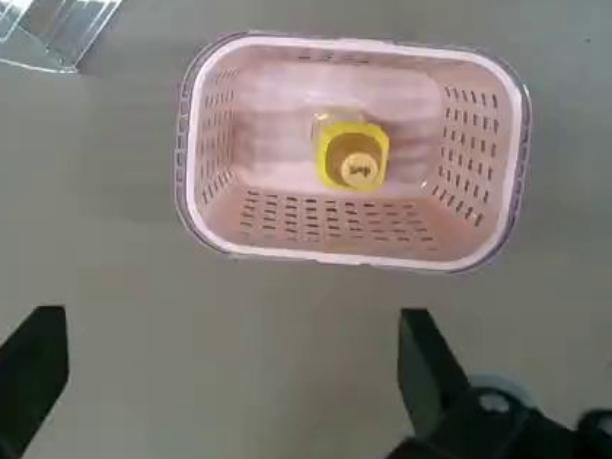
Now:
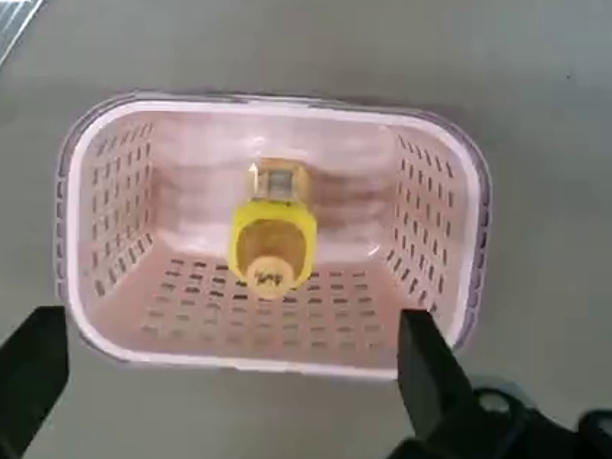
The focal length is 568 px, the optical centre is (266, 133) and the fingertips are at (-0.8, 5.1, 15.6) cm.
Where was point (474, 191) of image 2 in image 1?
[517, 110]
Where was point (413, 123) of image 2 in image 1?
[466, 56]
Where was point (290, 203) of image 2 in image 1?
[366, 123]
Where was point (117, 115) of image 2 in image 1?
[233, 47]
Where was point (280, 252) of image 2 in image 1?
[366, 152]
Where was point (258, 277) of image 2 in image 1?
[350, 169]
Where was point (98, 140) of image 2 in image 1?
[213, 70]
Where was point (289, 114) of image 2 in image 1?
[370, 49]
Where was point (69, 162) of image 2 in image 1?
[192, 84]
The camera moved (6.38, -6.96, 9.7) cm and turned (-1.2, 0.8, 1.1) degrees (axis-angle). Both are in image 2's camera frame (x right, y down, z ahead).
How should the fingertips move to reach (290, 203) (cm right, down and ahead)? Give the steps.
Match in image 1: (366, 123)
Lens distortion: small
Without the rotation = (366, 123) rotated by (1.2, -0.8, -1.1) degrees = (358, 109)
Shift in y = 109 - 203 = -94 px
Pixels from centre = 109 - 133 = -24 px
Depth = (focal length × move down - pixels from centre × move ahead) / shift = (568 × (-6.96) - (-24) × 9.7) / (-94) = (-3953.28 - (-232.8)) / (-94) = -3720.48 / (-94) = 39.6 cm
Right of the camera = (x - centre x) × depth / focal length = (290 - 266) × 39.6 / 568 = 1.7 cm
Down from the camera = (y - centre y) × depth / focal length = (203 - 133) × 39.6 / 568 = 4.9 cm
Offset = (right, down, depth) - fingertips = (1.7, 4.9, 39.6) - (-0.8, 5.1, 15.6) = (2.5, -0.2, 24.0) cm
Would the fingertips close on that exact spot? no
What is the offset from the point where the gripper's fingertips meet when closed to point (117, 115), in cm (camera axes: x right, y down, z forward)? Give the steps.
Match in image 1: (233, 47)
Lens distortion: small
Without the rotation = (233, 47) rotated by (1.2, -0.8, -1.1) degrees = (223, 35)
Shift in x = 223 - 117 = 106 px
Pixels from centre = 223 - 266 = -43 px
Depth = (focal length × move right - pixels from centre × move ahead) / shift = (568 × 6.38 - (-43) × 9.7) / 106 = (3623.84 - (-417.1)) / 106 = 4040.94 / 106 = 38.1 cm
Right of the camera = (x - centre x) × depth / focal length = (117 - 266) × 38.1 / 568 = -10.0 cm
Down from the camera = (y - centre y) × depth / focal length = (115 - 133) × 38.1 / 568 = -1.2 cm
Offset = (right, down, depth) - fingertips = (-10.0, -1.2, 38.1) - (-0.8, 5.1, 15.6) = (-9.2, -6.3, 22.5) cm
Would the fingertips close on that exact spot? no
